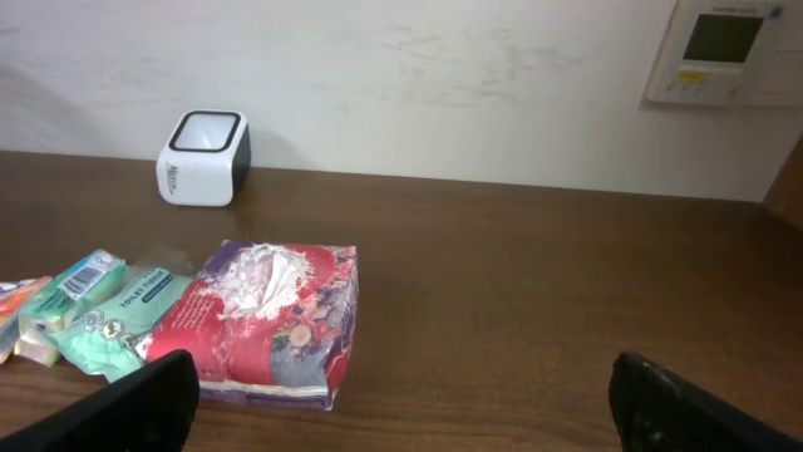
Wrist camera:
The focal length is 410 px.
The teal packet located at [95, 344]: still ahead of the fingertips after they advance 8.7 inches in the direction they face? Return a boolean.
false

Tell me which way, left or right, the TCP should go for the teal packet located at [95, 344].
left

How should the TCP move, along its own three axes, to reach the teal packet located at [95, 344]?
left by 7.7 inches, down by 4.2 inches and forward by 5.1 inches

